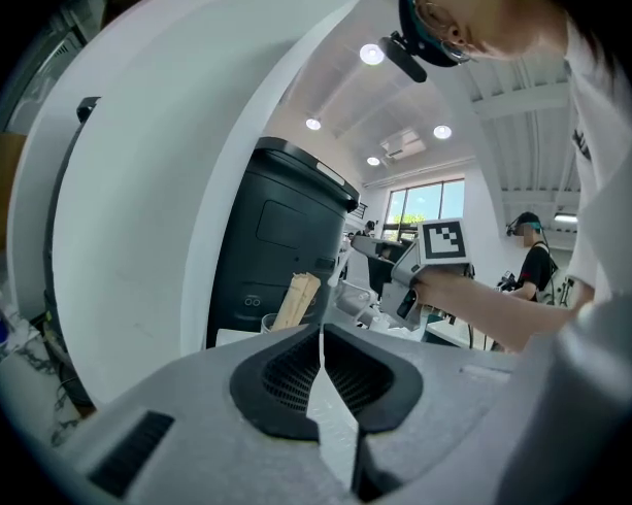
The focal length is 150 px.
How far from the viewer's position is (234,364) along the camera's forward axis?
2.33 inches

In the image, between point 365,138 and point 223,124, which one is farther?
point 365,138

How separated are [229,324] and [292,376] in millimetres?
464

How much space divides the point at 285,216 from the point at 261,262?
0.522ft

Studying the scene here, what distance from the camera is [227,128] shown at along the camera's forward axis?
0.126 m

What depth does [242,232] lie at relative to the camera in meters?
0.418

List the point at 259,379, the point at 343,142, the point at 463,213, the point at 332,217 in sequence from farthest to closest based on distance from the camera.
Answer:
the point at 343,142, the point at 463,213, the point at 332,217, the point at 259,379

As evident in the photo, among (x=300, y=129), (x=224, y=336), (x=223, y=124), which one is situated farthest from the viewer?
(x=300, y=129)

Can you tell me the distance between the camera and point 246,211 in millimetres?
416

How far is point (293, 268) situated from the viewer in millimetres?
531

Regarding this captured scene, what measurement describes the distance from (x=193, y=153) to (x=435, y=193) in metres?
6.610

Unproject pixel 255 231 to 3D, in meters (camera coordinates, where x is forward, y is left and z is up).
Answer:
(0.436, 0.177, 0.061)

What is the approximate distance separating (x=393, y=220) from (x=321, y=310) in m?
6.388

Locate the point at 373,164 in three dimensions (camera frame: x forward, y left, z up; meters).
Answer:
(5.452, -2.279, 3.504)

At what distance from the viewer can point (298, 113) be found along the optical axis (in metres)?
4.352

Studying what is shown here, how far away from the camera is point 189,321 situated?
0.171m

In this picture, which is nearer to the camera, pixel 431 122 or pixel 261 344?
pixel 261 344

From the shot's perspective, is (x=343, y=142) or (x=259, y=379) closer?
(x=259, y=379)

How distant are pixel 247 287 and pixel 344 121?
603.7 cm

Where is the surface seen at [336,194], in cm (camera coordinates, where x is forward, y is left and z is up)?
(59.4, -8.2, 23.3)

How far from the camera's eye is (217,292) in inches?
15.83

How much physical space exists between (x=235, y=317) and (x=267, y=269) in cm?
18.4

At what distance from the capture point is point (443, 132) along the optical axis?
2.976m
